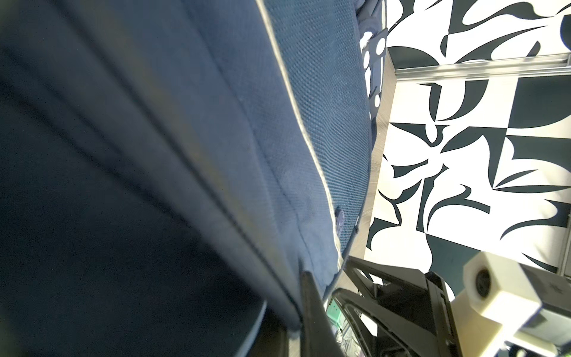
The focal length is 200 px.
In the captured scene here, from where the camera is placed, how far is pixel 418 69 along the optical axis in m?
0.663

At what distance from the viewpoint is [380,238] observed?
28.41 inches

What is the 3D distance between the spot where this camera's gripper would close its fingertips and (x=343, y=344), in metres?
0.565

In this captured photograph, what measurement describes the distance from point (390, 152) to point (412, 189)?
139 millimetres

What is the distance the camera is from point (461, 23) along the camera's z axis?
0.461m

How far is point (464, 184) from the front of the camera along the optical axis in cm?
59.8

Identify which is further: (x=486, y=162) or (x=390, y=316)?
(x=486, y=162)

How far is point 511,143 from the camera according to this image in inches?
21.55

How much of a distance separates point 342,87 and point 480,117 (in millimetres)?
710

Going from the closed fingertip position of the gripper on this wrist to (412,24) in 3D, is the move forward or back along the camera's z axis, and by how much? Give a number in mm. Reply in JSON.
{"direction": "forward", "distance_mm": 393}

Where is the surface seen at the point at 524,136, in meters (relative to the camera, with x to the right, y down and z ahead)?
(0.623, -0.088, 0.534)

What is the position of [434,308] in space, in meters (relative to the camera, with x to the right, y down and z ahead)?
(0.120, 0.108, 0.168)

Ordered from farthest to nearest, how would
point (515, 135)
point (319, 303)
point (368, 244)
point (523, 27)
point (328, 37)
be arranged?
point (368, 244), point (515, 135), point (523, 27), point (328, 37), point (319, 303)

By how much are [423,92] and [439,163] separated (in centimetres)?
22.7

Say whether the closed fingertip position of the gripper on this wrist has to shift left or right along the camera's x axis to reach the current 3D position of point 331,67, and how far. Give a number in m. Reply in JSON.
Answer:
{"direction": "right", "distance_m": 0.021}

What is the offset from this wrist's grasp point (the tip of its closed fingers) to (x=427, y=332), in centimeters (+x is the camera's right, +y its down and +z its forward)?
(10.4, 6.4, 5.9)

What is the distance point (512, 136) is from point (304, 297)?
77.4cm

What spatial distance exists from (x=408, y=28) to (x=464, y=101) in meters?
0.291

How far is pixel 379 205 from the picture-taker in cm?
73.0

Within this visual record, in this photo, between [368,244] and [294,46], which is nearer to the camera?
[294,46]

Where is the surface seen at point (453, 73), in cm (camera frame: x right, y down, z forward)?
(49.9, -28.5, 61.8)

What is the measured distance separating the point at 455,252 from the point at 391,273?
57.6cm

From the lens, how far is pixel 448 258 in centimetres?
60.9

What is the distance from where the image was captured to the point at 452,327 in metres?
0.162

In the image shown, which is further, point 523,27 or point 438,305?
point 523,27

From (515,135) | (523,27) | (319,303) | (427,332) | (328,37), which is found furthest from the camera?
(515,135)

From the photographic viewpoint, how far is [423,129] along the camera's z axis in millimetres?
666
